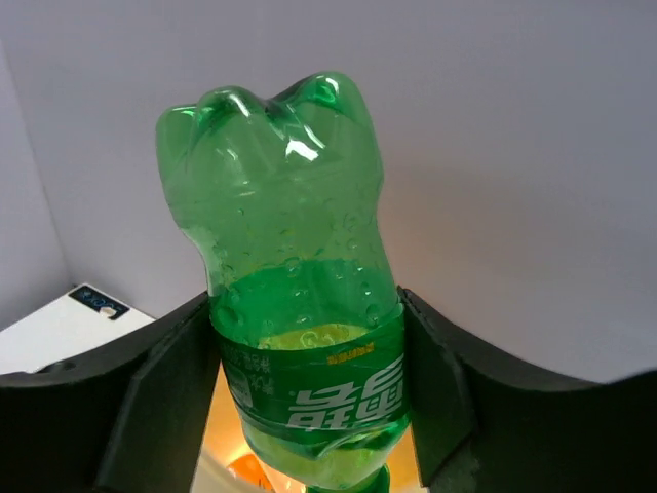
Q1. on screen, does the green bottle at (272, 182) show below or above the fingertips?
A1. above

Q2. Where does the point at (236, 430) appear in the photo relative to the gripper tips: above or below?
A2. below

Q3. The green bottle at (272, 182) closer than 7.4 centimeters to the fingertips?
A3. yes

